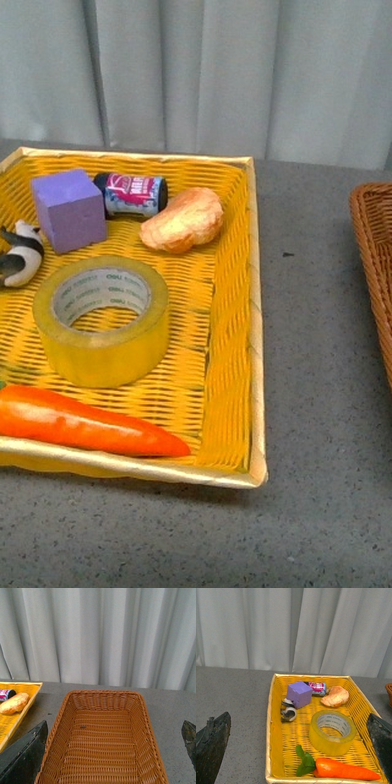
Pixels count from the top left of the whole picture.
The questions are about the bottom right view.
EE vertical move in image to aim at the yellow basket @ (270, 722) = down
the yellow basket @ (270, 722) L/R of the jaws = left
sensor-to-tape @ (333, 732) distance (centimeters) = 45.8
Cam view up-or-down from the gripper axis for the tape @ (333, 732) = down
